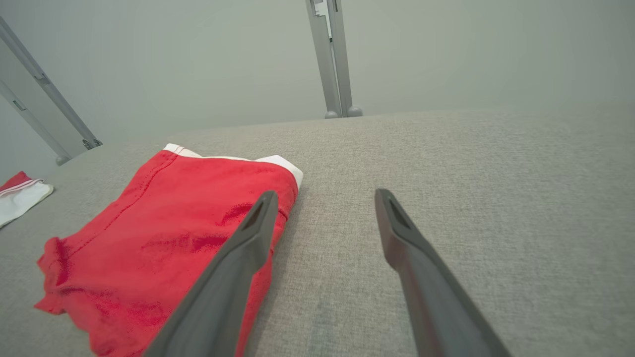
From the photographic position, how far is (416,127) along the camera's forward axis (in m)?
0.302

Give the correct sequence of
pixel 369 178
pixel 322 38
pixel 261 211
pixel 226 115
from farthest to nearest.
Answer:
pixel 226 115
pixel 322 38
pixel 369 178
pixel 261 211

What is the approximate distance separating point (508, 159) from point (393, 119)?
152 mm

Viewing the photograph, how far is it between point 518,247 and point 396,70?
538 millimetres

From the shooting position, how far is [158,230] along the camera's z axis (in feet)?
0.508

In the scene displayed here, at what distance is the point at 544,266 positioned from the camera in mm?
143

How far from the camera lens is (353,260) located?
0.559 ft

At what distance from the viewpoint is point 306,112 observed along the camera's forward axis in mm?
706

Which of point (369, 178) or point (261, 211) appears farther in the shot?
point (369, 178)

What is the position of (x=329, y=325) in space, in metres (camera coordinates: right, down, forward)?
(0.007, 0.087, 0.143)

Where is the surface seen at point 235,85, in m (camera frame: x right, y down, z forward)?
(-0.233, -0.264, 0.697)

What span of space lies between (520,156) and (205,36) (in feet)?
2.354

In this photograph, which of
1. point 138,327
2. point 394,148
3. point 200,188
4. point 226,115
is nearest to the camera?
point 138,327

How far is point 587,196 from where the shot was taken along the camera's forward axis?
6.88 inches

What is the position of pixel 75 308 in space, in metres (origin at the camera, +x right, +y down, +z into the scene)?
(-0.136, 0.074, 0.130)

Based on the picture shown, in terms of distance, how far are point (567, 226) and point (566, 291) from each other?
0.051 m

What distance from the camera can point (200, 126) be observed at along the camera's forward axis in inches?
32.14

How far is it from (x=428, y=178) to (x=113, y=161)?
47.5 centimetres

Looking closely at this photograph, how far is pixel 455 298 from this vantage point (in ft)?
0.205

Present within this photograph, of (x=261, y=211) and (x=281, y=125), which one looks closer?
(x=261, y=211)

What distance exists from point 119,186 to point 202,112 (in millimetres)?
524

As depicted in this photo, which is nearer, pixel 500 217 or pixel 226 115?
pixel 500 217

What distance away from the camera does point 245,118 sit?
0.761 meters
